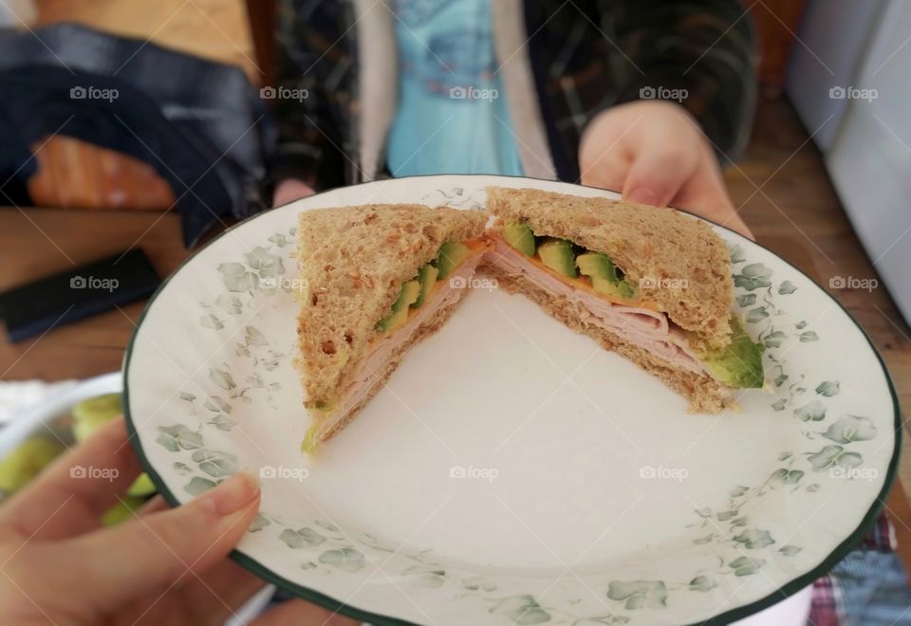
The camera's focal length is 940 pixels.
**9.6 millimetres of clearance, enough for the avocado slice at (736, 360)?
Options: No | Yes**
No

